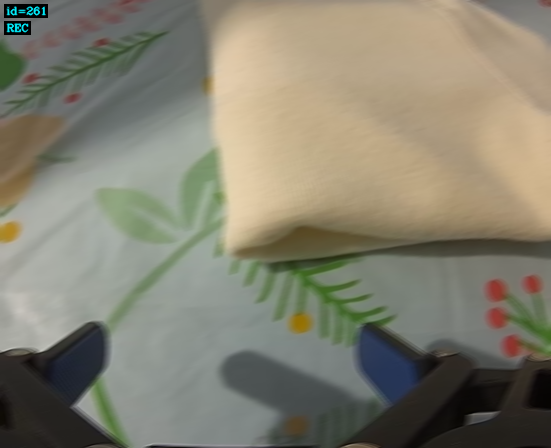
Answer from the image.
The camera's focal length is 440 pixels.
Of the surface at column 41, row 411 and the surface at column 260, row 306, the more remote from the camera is the surface at column 260, row 306.
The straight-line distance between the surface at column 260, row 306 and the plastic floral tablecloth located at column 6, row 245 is 5.7 inches.
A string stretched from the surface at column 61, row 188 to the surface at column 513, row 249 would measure 10.3 inches.
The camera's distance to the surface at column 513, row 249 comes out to 8.8 inches.
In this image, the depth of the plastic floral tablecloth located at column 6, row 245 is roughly 8.3 inches.
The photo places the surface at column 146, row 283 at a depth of 8.1 inches.
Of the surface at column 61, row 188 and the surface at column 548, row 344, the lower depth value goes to the surface at column 548, row 344.
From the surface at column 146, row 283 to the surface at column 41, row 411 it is 5.5 inches.
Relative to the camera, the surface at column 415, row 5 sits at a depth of 10.1 inches.
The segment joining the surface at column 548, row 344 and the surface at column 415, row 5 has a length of 8.8 inches.
